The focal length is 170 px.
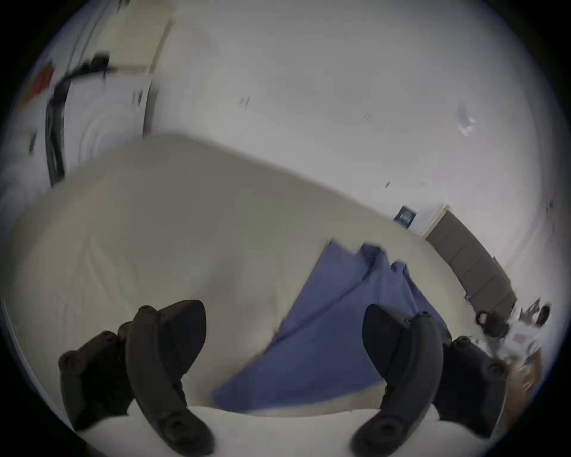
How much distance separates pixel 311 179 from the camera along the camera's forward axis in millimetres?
956

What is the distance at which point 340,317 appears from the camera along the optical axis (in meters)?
0.301

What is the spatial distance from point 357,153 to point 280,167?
1.481 feet

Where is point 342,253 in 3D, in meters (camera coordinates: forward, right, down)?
(0.462, 0.161, 0.069)

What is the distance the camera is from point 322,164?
0.901 meters

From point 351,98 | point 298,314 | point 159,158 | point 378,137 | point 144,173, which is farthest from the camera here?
point 378,137

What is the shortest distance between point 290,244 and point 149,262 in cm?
31.8

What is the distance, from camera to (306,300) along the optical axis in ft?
1.015

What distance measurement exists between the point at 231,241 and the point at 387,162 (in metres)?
0.986

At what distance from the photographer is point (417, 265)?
651 mm

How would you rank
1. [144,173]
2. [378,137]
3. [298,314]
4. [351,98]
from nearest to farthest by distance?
[298,314], [144,173], [351,98], [378,137]

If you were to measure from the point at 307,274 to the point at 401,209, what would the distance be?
1058mm

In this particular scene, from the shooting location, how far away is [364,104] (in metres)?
0.671

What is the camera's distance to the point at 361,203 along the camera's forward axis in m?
1.029

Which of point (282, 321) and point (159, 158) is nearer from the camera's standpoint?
point (282, 321)

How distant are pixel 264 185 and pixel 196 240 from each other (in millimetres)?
388

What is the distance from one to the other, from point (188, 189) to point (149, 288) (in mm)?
312

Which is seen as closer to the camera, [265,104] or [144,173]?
[144,173]

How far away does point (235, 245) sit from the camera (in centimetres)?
34.7

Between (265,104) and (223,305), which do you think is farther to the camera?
(265,104)

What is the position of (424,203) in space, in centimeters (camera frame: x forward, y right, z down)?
(98.5, 105.0, -19.3)

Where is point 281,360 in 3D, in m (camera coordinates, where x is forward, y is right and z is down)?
(0.205, -0.007, 0.200)

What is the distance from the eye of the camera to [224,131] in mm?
803
